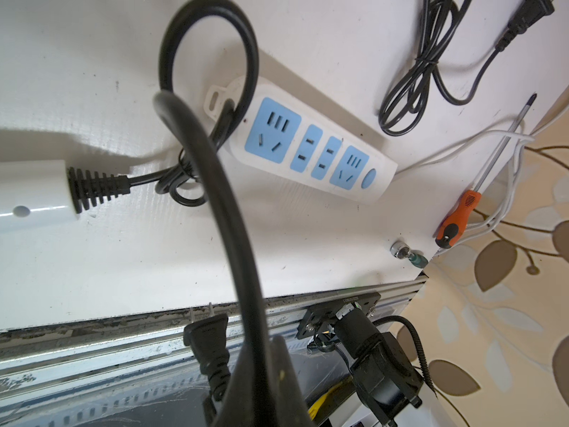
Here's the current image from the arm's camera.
> Relative to the camera, is the surface at (476, 254) nearer than the surface at (126, 387)?
a. Yes b. No
b
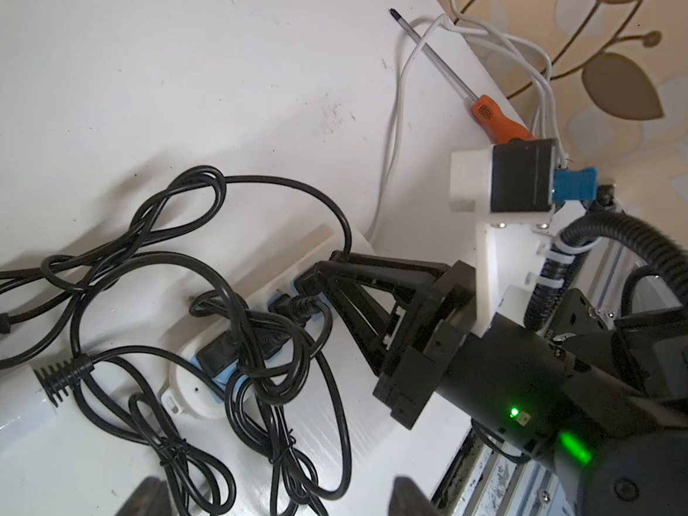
> Relative to the camera, is the surface at (517, 226) nearer than the surface at (384, 270)?
a. Yes b. No
a
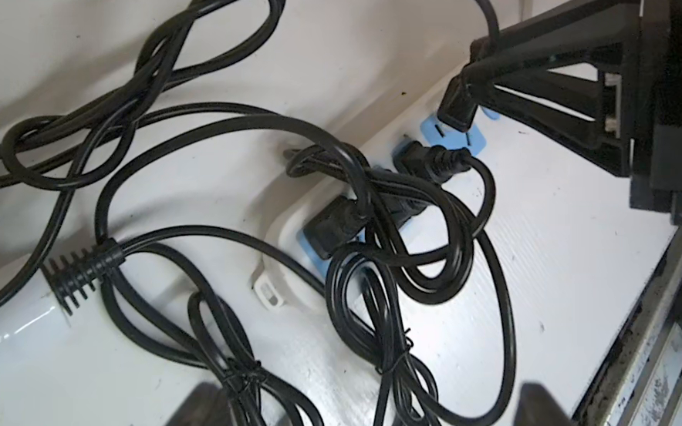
> Relative to the camera, is the surface at (379, 105) nearer than the surface at (172, 176)?
a. No b. Yes
a
